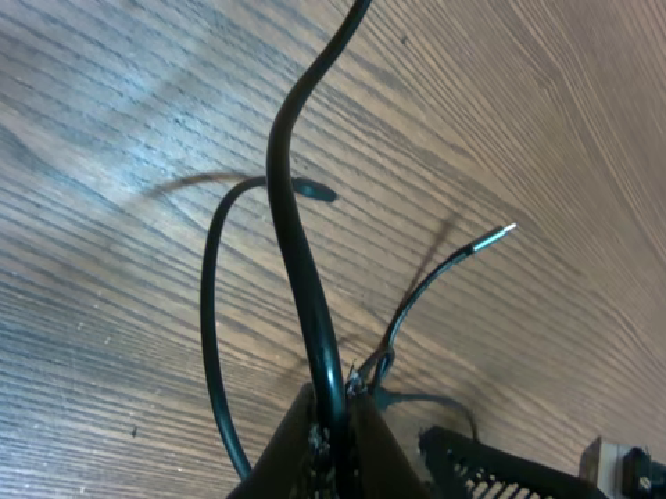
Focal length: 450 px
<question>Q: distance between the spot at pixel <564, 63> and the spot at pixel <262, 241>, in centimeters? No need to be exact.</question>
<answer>27 cm</answer>
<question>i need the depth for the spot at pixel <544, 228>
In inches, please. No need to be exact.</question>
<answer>14 in</answer>
